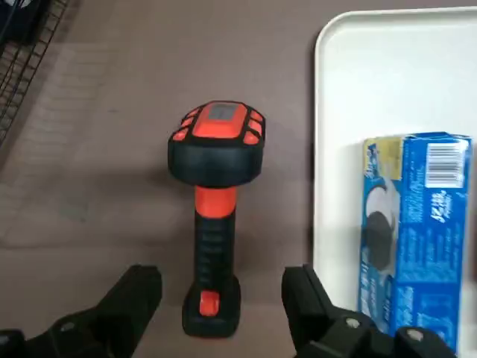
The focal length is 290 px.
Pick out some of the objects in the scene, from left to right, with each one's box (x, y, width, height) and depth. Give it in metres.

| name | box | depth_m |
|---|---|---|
| black wire basket | [0, 0, 69, 146] | 0.261 |
| black object | [0, 0, 51, 45] | 0.255 |
| red black barcode scanner | [168, 101, 97, 236] | 0.186 |
| black object | [168, 101, 97, 87] | 0.187 |
| white plastic tray | [314, 7, 163, 350] | 0.263 |
| blue cookie box | [358, 132, 115, 219] | 0.216 |

